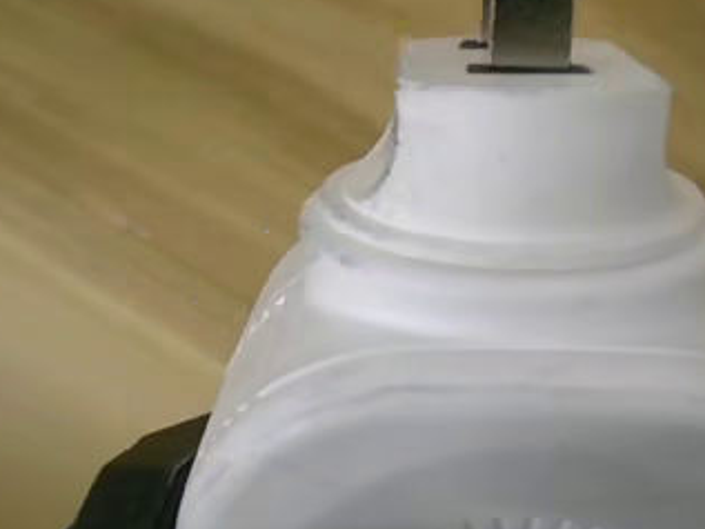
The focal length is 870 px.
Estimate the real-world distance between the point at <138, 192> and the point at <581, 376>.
Best guess: 17.7 centimetres.
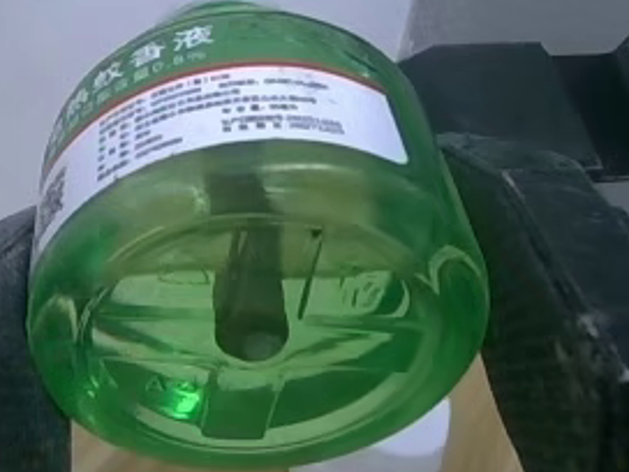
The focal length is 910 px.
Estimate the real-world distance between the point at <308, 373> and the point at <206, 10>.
Best guess: 4.0 centimetres.
